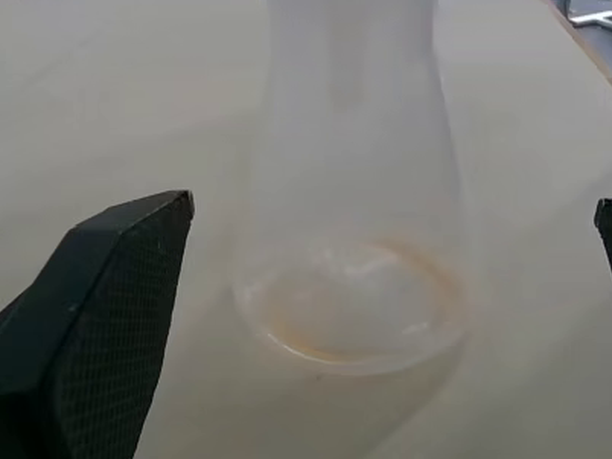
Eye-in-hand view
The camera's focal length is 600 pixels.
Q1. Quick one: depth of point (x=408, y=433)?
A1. 18.1 cm

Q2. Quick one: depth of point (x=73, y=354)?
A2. 6.3 cm

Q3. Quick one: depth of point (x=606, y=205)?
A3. 9.8 cm

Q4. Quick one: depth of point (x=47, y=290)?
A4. 6.8 cm

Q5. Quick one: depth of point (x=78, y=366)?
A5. 6.4 cm

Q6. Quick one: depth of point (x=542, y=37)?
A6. 46.0 cm

